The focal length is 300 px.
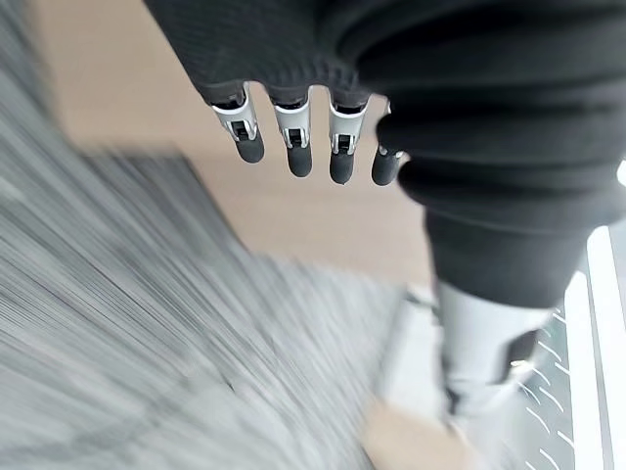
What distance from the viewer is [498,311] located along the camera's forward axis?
15.4 centimetres

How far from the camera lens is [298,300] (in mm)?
1368

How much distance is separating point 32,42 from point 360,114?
2.288ft

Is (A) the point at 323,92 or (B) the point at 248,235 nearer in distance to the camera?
(A) the point at 323,92

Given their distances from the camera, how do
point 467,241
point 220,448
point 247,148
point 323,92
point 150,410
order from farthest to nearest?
point 220,448, point 150,410, point 323,92, point 247,148, point 467,241

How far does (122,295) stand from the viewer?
0.714 m

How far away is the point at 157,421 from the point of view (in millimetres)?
843

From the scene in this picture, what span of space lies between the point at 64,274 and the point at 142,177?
0.258 metres

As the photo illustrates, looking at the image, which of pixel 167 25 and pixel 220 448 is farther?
pixel 220 448

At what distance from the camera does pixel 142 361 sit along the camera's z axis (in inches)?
30.72

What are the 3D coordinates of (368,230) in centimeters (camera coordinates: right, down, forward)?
(11.0, -4.9, 69.0)

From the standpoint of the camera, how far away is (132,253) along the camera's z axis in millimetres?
718

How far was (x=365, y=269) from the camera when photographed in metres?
0.831

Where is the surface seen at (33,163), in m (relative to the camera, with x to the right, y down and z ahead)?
(-0.508, -0.158, 0.546)

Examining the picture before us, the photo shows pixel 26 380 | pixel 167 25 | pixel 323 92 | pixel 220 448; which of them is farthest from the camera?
pixel 220 448

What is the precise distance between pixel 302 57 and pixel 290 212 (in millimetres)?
687

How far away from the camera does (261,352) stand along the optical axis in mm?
1187

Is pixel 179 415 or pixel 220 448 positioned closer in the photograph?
pixel 179 415

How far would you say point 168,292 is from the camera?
812 millimetres

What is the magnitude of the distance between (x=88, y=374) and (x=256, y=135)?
2.432ft

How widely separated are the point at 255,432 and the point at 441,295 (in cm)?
130.5

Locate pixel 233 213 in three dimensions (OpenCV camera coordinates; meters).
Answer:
(-0.247, -0.110, 0.880)

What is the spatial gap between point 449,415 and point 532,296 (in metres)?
0.211
